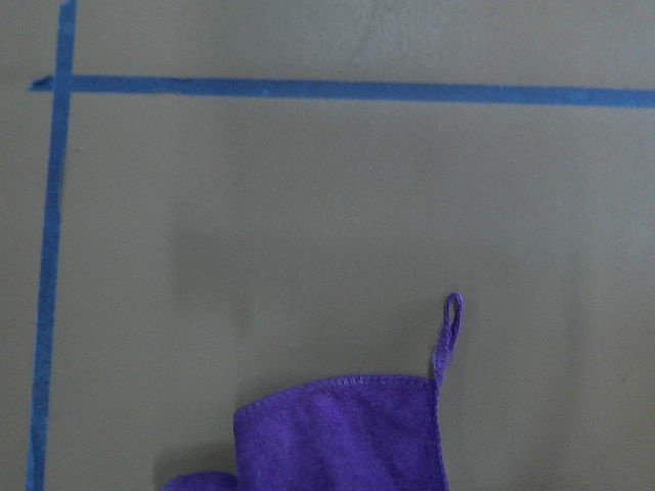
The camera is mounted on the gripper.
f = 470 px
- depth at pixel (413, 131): 25 centimetres
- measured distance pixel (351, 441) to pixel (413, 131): 17 centimetres
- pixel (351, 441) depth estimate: 24 centimetres
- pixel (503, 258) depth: 25 centimetres
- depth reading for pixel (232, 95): 26 centimetres
